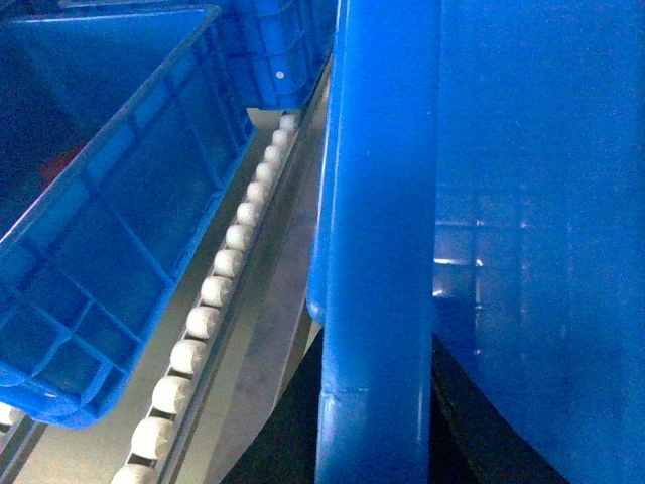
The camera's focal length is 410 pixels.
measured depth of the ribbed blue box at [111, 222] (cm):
32
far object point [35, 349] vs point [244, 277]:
point [244, 277]
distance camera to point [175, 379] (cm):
36
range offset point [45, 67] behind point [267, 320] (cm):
20
